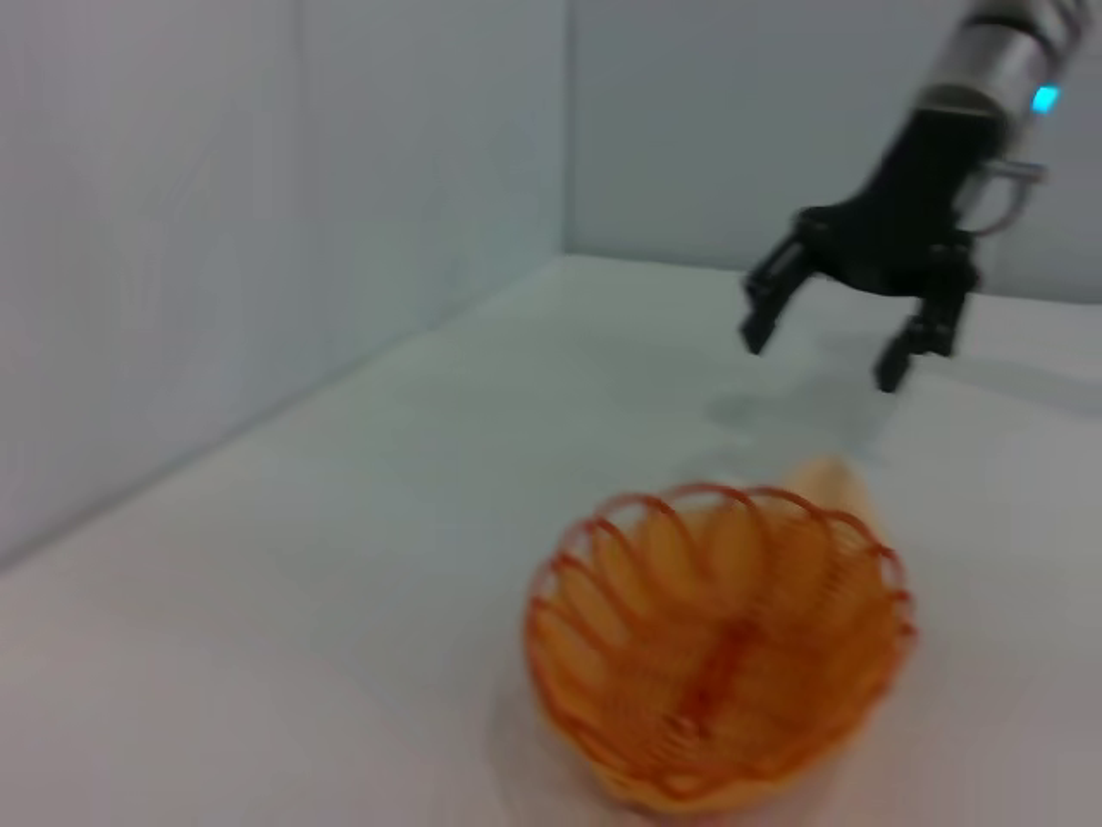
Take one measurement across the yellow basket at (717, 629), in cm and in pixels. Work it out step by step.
True size ~ 14.0 cm
Edges: (530, 676), (911, 614)
Apparent size = sqrt((911 - 530)**2 + (676 - 614)**2) = 386 px
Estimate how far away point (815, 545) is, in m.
0.44
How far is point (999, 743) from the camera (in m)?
0.38
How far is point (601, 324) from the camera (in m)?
0.81
